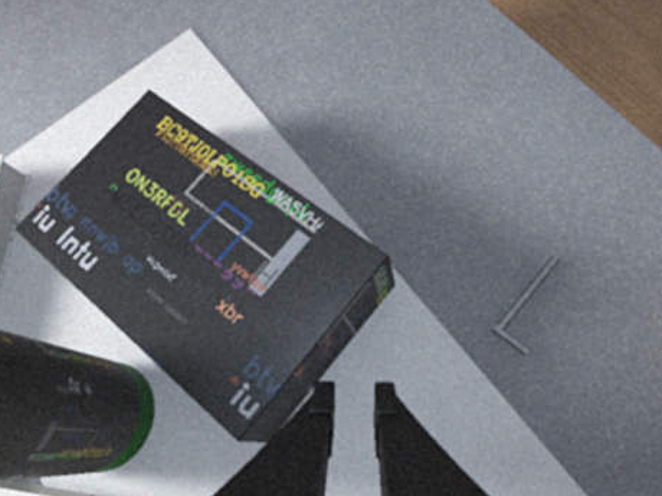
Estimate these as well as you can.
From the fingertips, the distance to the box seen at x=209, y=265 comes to 0.129 metres.
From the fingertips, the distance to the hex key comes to 0.145 metres.
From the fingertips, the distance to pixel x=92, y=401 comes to 0.142 metres.
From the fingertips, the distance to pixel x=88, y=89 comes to 0.330 metres.
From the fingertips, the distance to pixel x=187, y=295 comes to 0.128 metres.
